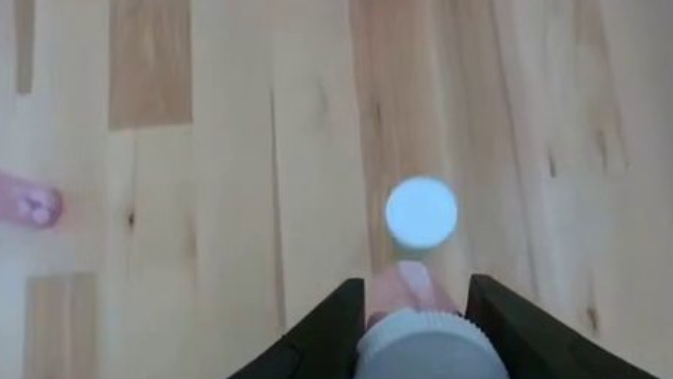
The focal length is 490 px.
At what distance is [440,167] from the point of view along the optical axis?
0.790 ft

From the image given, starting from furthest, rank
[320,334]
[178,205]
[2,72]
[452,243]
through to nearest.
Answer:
1. [2,72]
2. [178,205]
3. [452,243]
4. [320,334]

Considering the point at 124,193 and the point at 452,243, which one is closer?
the point at 452,243

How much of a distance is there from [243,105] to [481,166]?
0.128 meters

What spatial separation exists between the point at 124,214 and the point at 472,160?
7.10 inches

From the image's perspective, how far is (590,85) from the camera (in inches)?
9.47

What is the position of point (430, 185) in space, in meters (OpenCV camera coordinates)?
(0.035, -0.001, 0.177)

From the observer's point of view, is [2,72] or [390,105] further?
[2,72]

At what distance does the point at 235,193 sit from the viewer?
0.823 ft

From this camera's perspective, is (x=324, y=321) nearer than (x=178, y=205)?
Yes

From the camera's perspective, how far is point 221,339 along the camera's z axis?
0.770 feet

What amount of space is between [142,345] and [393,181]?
0.148 m

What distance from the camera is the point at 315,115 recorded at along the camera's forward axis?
0.255 metres

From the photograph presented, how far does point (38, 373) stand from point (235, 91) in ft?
0.566

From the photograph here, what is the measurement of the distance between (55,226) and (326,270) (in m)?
0.144

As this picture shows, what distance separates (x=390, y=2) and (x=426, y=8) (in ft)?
0.065

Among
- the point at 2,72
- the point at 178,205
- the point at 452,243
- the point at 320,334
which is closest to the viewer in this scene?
the point at 320,334

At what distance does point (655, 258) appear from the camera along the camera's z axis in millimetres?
218

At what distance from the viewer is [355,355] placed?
0.080 meters

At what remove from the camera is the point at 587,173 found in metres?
0.231

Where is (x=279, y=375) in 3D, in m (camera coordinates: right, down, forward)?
(-0.007, 0.024, 0.062)

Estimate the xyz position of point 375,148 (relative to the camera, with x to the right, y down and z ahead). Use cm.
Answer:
(2.0, -2.1, 24.7)

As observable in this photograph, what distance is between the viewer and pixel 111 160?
263 mm
